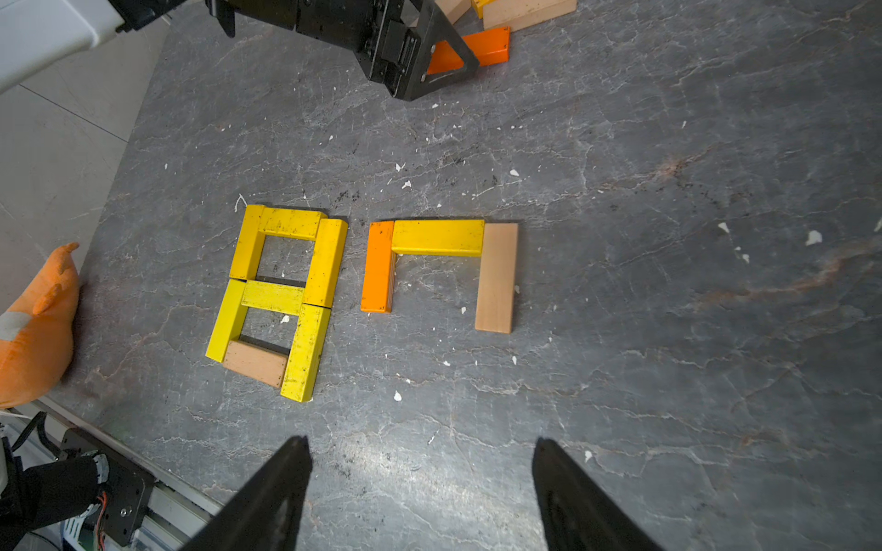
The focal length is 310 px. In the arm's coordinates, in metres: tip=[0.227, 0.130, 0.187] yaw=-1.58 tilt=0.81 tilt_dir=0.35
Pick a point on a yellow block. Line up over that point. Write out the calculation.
Yellow block: at (442, 238)
Spot straight below the gripper: (499, 401)
Error right in the picture ≈ -0.042 m
Error up in the picture ≈ 0.135 m
Picture right, in the arm's axes = (cos(yaw), sin(yaw)) = (cos(-1.58), sin(-1.58)) = (-0.009, -1.000)
Picture up, in the arm's axes = (-sin(yaw), cos(yaw)) = (1.000, -0.009)
Move = error right * picture right + error up * picture up = -0.042 * (-0.009, -1.000) + 0.135 * (1.000, -0.009) = (0.135, 0.041) m
New position = tip + move = (0.227, 0.130) + (0.135, 0.041) = (0.362, 0.171) m
Length of the move = sqrt(0.135^2 + 0.041^2) = 0.141 m
Lined up before the move (within 0.02 m)? 0.141 >= 0.02, so no
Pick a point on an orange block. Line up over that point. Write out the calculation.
Orange block: at (381, 257)
Spot straight below the gripper: (499, 401)
Error right in the picture ≈ -0.107 m
Error up in the picture ≈ 0.124 m
Picture right, in the arm's axes = (cos(yaw), sin(yaw)) = (cos(-1.58), sin(-1.58)) = (-0.009, -1.000)
Picture up, in the arm's axes = (-sin(yaw), cos(yaw)) = (1.000, -0.009)
Move = error right * picture right + error up * picture up = -0.107 * (-0.009, -1.000) + 0.124 * (1.000, -0.009) = (0.125, 0.106) m
New position = tip + move = (0.227, 0.130) + (0.125, 0.106) = (0.352, 0.236) m
Length of the move = sqrt(0.125^2 + 0.106^2) = 0.164 m
Lined up before the move (within 0.02 m)? 0.164 >= 0.02, so no
